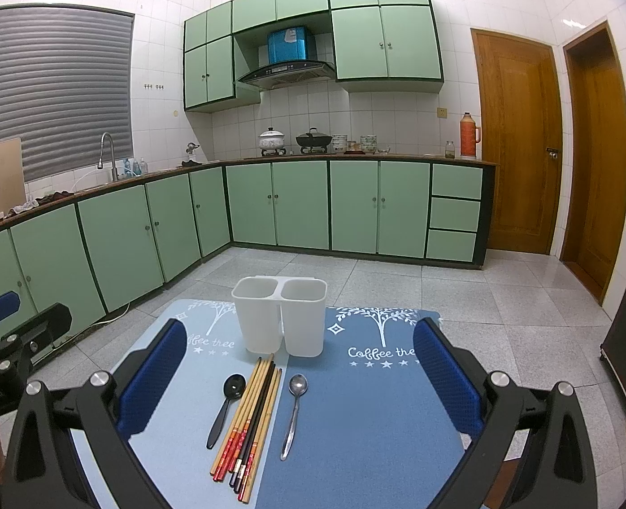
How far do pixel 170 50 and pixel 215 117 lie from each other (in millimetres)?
966

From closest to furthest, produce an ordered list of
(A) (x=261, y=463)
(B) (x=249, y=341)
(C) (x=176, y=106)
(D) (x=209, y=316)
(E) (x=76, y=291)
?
(A) (x=261, y=463) < (B) (x=249, y=341) < (D) (x=209, y=316) < (E) (x=76, y=291) < (C) (x=176, y=106)

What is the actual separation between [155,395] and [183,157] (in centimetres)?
278.8

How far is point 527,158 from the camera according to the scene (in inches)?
70.16

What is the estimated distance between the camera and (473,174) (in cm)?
157.3

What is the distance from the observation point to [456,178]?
163.0cm

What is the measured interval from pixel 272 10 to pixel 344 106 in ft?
3.64

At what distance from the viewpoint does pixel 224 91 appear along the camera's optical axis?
6.698 feet

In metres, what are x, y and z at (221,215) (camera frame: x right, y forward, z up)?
(-0.793, 2.288, 0.336)

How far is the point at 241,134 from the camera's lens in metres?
2.62

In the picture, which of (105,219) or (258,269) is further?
(258,269)

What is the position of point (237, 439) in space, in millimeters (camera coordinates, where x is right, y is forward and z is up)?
(-96, 295, -246)

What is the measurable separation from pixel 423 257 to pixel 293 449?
1852mm

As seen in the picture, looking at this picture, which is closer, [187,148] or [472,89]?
[472,89]

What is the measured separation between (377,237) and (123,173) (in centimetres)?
206.7

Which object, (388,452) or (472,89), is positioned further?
(472,89)

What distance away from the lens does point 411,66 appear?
1.51 metres

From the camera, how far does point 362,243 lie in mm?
2051

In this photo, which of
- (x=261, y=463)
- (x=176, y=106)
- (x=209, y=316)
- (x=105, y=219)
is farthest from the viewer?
(x=176, y=106)

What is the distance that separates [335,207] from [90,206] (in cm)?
165.0

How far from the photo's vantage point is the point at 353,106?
2.17 metres

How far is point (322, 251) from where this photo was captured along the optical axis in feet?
7.22

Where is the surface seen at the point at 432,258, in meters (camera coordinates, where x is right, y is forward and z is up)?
(0.883, 1.899, -0.033)
